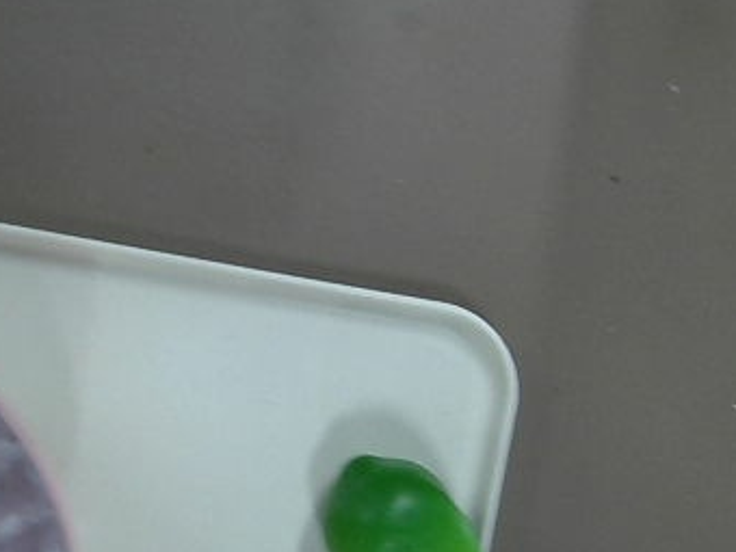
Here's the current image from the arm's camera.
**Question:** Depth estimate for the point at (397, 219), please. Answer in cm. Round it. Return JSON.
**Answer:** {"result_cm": 40}

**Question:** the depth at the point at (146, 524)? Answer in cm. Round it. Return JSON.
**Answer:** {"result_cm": 37}

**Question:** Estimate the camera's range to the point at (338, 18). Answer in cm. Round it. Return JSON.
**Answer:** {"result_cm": 39}

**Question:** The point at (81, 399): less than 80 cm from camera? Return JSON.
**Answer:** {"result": true}

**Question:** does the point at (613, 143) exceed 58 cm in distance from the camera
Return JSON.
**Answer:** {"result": false}

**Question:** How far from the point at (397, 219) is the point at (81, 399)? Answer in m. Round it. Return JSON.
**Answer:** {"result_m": 0.14}

